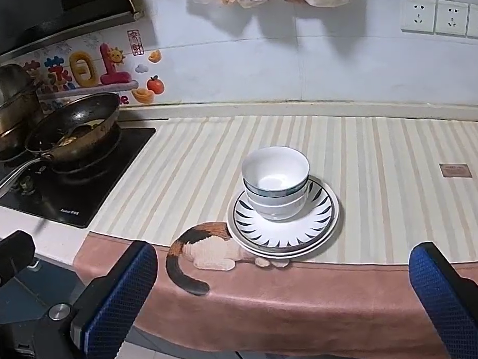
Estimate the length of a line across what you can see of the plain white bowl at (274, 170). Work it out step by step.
True span ≈ 12.1 cm
Edge pixels: (242, 171), (308, 171)
Apparent span = 308 − 242 = 66 px
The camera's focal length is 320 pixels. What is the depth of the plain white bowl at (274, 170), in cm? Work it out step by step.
Distance from the camera = focal length × true span / apparent span = 320 × 12.1 / 66 = 58.7 cm
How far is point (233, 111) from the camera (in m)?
0.982
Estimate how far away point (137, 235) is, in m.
0.595
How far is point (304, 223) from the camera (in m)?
0.583
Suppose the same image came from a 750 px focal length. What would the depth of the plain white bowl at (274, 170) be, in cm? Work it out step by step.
Distance from the camera = focal length × true span / apparent span = 750 × 12.1 / 66 = 137.5 cm
